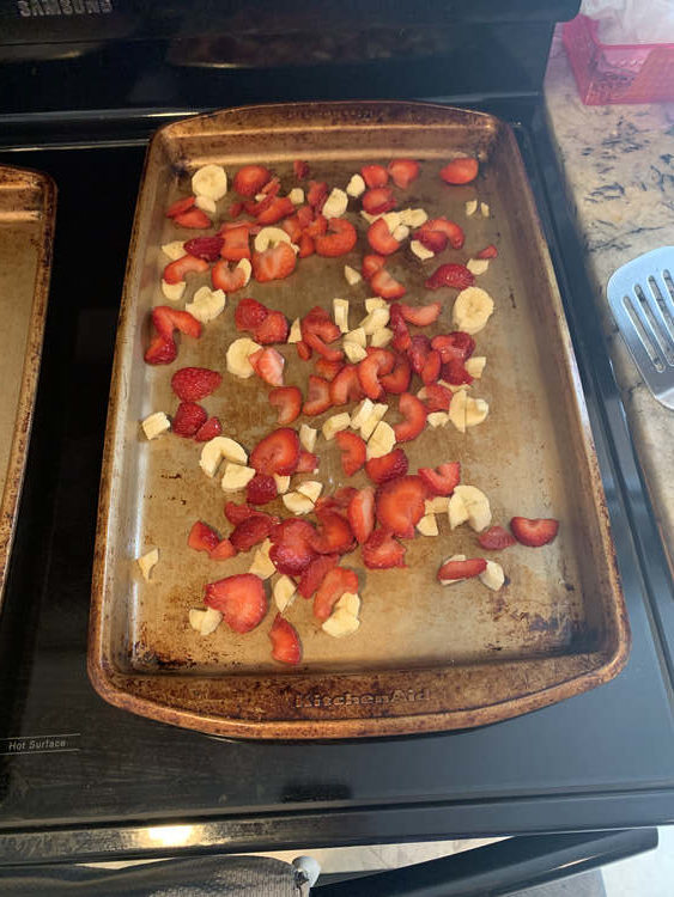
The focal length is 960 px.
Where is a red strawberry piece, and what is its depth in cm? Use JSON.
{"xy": [238, 600], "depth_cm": 60.6}
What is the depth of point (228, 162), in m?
0.78
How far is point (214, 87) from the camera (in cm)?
77.1
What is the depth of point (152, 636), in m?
0.60
